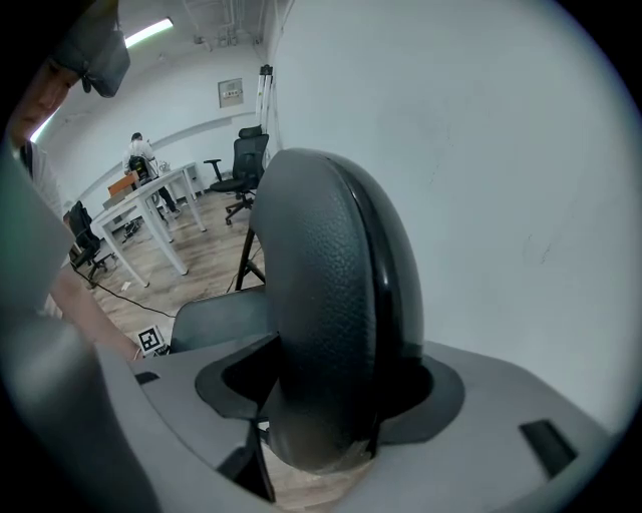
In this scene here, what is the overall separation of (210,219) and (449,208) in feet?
7.566

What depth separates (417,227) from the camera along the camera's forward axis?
1.010ft

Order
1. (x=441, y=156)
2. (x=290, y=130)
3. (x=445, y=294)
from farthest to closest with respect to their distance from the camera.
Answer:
(x=290, y=130), (x=445, y=294), (x=441, y=156)

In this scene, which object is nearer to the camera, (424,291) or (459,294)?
(459,294)

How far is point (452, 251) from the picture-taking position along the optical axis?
23.9 centimetres

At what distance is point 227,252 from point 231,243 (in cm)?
12.6

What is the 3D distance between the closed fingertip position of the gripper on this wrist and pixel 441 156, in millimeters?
334

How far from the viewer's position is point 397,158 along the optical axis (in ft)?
0.967

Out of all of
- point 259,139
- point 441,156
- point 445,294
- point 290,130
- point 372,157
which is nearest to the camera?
point 441,156

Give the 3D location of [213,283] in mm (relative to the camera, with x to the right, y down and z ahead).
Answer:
(-827, 194, 986)

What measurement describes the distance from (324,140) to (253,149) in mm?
1460

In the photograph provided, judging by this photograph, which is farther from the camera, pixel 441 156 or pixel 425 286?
pixel 425 286

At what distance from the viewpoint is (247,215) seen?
1.699m

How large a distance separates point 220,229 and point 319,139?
4.800 feet

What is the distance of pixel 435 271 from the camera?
28.8 cm

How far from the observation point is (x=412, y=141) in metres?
0.241

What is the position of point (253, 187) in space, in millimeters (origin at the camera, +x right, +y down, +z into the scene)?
(-797, -792, 1552)

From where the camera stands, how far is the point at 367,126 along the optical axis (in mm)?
335

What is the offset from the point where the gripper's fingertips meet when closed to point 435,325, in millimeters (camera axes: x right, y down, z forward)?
(291, 119, 206)

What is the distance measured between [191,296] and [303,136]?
136.5 centimetres

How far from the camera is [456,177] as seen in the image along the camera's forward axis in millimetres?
191

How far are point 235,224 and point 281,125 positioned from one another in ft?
4.139

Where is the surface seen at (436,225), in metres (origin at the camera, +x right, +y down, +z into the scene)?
(0.228, -0.063, 0.260)

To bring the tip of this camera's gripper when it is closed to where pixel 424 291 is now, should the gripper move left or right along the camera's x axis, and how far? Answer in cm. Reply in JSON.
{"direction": "right", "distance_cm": 25.9}

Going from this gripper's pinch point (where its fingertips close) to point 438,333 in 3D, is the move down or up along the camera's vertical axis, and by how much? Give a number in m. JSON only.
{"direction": "down", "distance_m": 0.141}

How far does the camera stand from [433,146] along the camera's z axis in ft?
0.676

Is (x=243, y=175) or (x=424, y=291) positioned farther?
(x=243, y=175)
